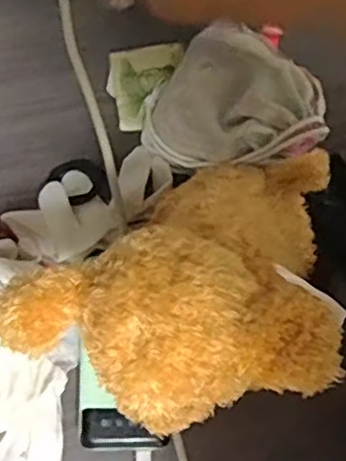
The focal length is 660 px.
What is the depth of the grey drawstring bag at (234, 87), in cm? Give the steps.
Edge pixels: (145, 102), (325, 102)
Real size: about 13.9 cm
Apparent size = 325 - 145 = 180 px
Distance from the camera = focal length * real size / apparent size = 660 * 13.9 / 180 = 51.0 cm
